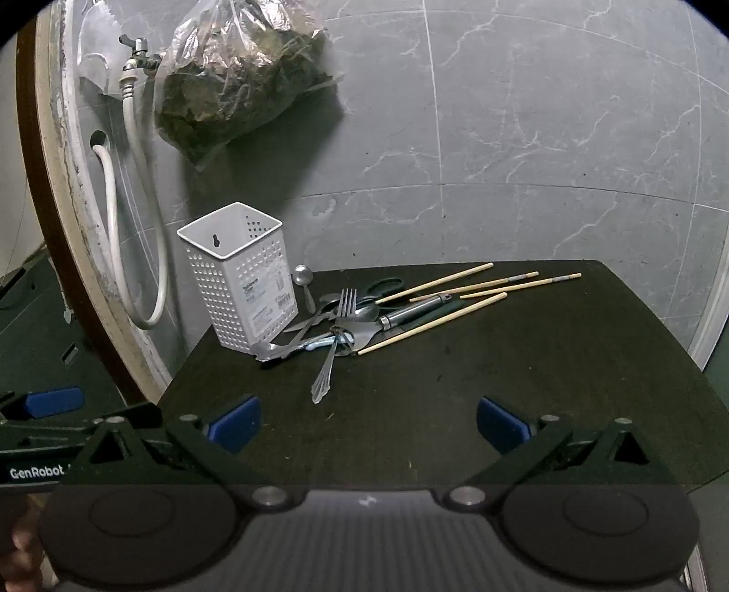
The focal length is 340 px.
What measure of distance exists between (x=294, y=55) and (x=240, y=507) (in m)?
0.456

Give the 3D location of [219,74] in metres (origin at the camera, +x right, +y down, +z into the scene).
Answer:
(-0.186, -0.298, 0.311)

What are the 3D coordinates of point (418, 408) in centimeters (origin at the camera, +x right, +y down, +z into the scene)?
(4.9, 9.3, 32.5)

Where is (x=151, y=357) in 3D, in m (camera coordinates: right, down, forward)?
(-0.493, 0.097, 0.649)

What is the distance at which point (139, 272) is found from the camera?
60.5 centimetres

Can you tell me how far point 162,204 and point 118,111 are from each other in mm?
240

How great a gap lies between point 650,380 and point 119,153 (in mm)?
961

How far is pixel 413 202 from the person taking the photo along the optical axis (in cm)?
54.1

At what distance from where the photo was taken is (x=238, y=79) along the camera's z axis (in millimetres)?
323

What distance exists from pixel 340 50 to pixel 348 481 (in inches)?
22.51

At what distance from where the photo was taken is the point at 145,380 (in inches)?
25.32

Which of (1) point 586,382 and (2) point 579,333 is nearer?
(1) point 586,382

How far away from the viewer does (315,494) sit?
0.176ft

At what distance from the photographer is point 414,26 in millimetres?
377

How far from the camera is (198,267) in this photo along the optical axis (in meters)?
0.371

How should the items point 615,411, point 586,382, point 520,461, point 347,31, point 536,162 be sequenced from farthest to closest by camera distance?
point 536,162 → point 347,31 → point 586,382 → point 615,411 → point 520,461

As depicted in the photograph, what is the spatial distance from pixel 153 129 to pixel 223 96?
0.279m

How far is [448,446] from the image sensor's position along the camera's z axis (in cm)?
28.2

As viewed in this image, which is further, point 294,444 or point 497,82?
point 497,82

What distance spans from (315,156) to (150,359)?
56.2cm

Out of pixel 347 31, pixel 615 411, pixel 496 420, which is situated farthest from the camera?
pixel 347 31

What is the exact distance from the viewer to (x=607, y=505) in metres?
0.041

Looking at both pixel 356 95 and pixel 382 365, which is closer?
pixel 382 365
